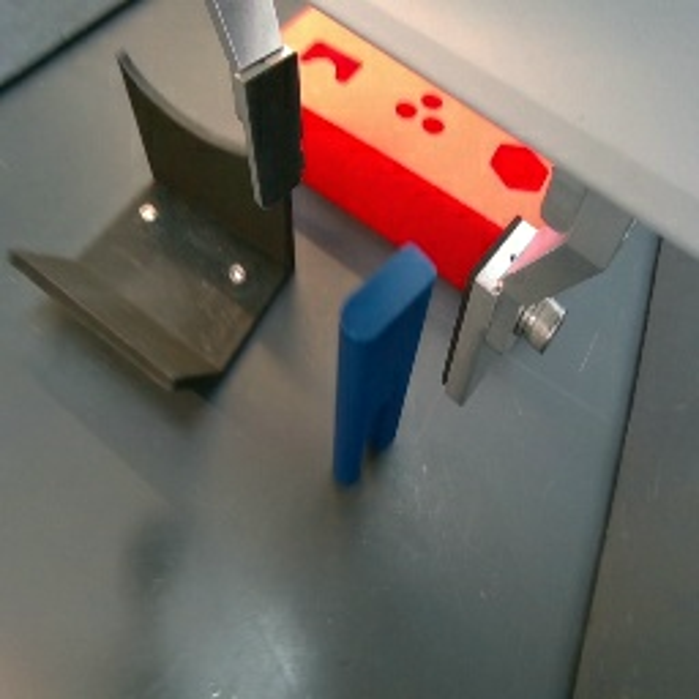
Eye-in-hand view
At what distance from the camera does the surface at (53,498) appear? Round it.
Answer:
Somewhere near 21 cm.
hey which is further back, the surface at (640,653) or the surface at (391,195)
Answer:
The surface at (391,195) is deeper.
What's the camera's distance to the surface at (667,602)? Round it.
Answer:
That's 18 cm.
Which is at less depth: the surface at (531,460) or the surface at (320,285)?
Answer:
The surface at (531,460), it seems.
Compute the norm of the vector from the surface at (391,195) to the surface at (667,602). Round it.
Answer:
Around 21 cm, point to point.
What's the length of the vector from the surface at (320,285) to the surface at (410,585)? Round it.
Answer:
Approximately 15 cm.
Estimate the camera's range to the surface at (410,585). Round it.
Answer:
Roughly 20 cm.
